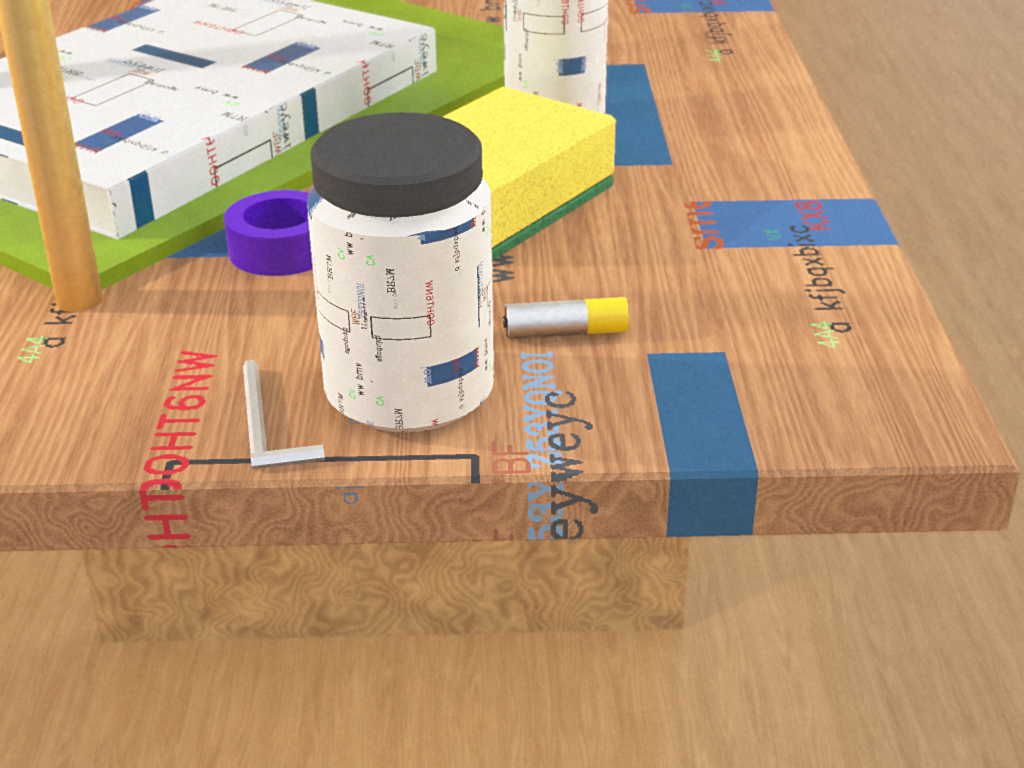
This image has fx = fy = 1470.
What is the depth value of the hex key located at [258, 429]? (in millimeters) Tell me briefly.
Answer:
The hex key located at [258, 429] sits about 542 mm away.
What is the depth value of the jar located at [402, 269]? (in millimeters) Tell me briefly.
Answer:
The jar located at [402, 269] sits about 505 mm away.
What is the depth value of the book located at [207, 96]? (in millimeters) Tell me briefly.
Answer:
The book located at [207, 96] sits about 743 mm away.
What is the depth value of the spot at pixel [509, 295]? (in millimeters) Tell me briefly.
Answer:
The spot at pixel [509, 295] sits about 636 mm away.
